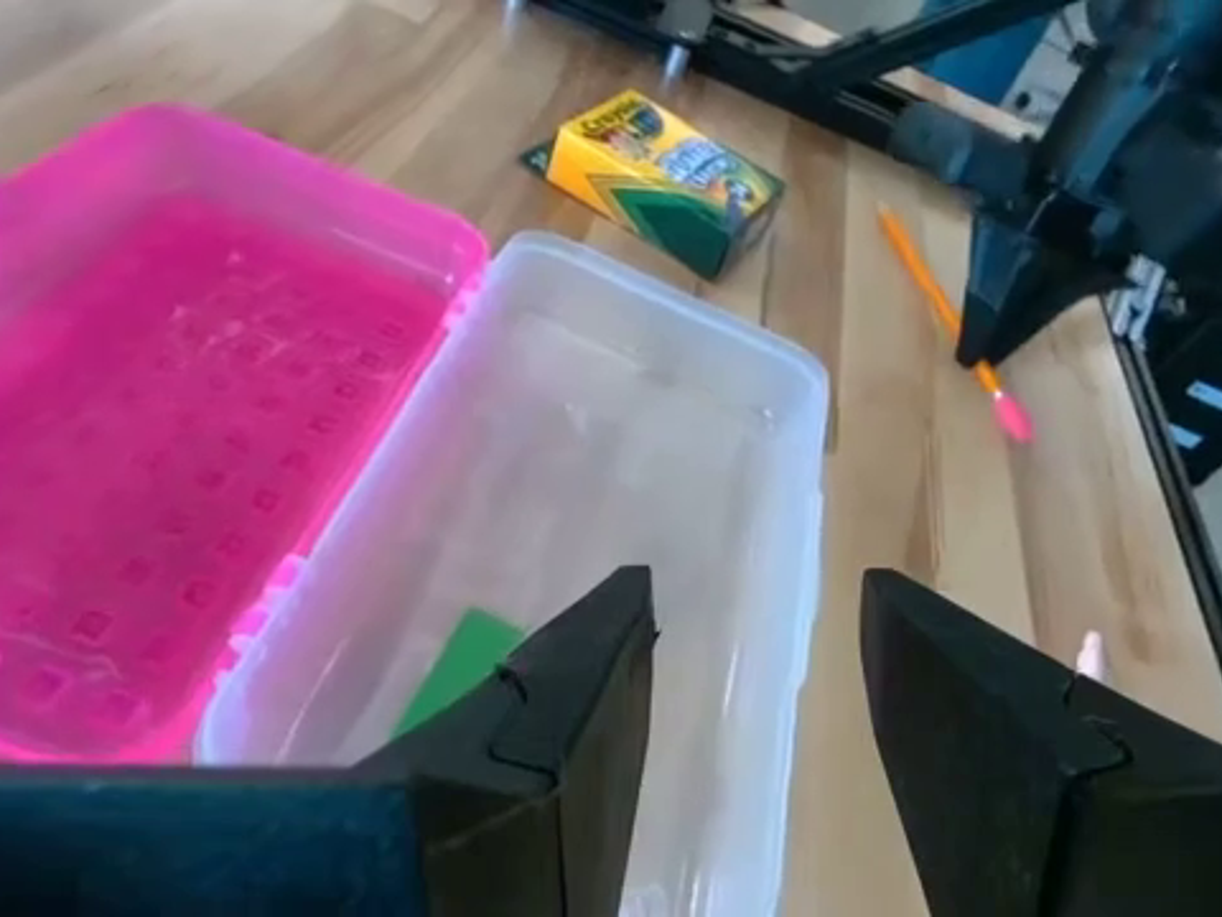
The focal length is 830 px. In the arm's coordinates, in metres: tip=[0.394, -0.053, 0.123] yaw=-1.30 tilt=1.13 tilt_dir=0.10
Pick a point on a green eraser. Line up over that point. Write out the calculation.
Green eraser: at (482, 640)
Going straight down, the gripper lands at: (556, 895)
Gap right in the picture ≈ -0.030 m
Gap up in the picture ≈ 0.062 m
Picture right, in the arm's axes = (cos(yaw), sin(yaw)) = (cos(-1.30), sin(-1.30)) = (0.267, -0.964)
Picture up, in the arm's axes = (-sin(yaw), cos(yaw)) = (0.964, 0.267)
Move = gap right · picture right + gap up · picture up = -0.030 · (0.267, -0.964) + 0.062 · (0.964, 0.267) = (0.052, 0.045) m
Goal = tip + move = (0.394, -0.053) + (0.052, 0.045) = (0.446, -0.008) m
Distance to move = √(0.052² + 0.045²) = 0.069 m
Lined up before moving (within 0.02 m)? 0.069 ≥ 0.02, so no
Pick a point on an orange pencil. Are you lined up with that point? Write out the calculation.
Orange pencil: at (1009, 416)
Going straight down, the gripper lands at: (556, 895)
Gap right in the picture ≈ 0.200 m
Gap up in the picture ≈ 0.239 m
Picture right, in the arm's axes = (cos(yaw), sin(yaw)) = (cos(-1.30), sin(-1.30)) = (0.267, -0.964)
Picture up, in the arm's axes = (-sin(yaw), cos(yaw)) = (0.964, 0.267)
Move = gap right · picture right + gap up · picture up = 0.200 · (0.267, -0.964) + 0.239 · (0.964, 0.267) = (0.284, -0.129) m
Goal = tip + move = (0.394, -0.053) + (0.284, -0.129) = (0.678, -0.182) m
Distance to move = √(0.284² + (-0.129)²) = 0.312 m
Lined up (within 0.02 m)? 0.312 ≥ 0.02, so no
